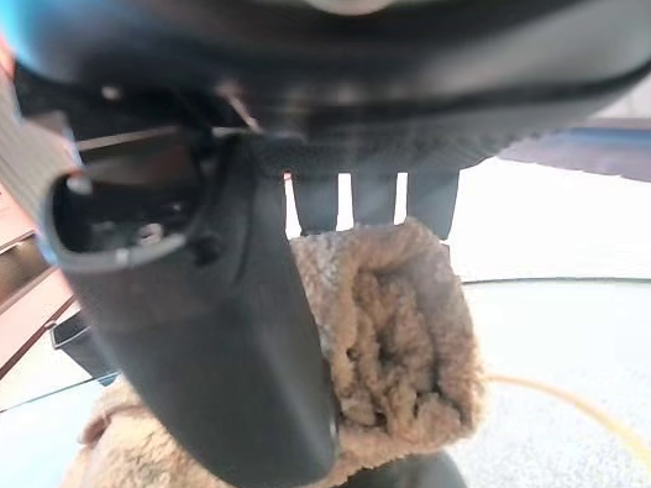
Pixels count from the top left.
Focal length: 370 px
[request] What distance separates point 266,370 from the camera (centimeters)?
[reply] 6.5 centimeters
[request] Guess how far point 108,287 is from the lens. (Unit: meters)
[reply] 0.053 meters
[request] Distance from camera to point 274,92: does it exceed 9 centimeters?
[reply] no
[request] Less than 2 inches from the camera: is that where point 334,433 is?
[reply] no
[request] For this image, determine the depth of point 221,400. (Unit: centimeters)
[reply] 6.6 centimeters
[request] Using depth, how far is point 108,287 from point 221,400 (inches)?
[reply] 1.1 inches
